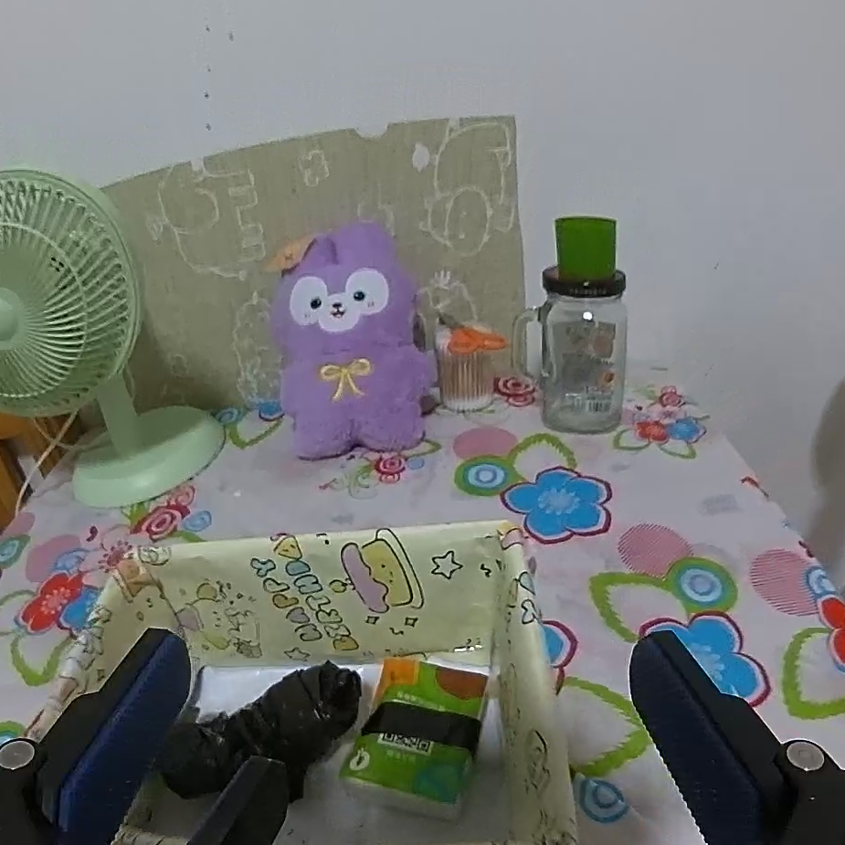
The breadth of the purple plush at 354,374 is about 4.7 inches.
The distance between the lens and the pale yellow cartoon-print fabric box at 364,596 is 10.3 inches.
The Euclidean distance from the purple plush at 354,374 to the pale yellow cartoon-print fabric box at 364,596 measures 9.9 inches.
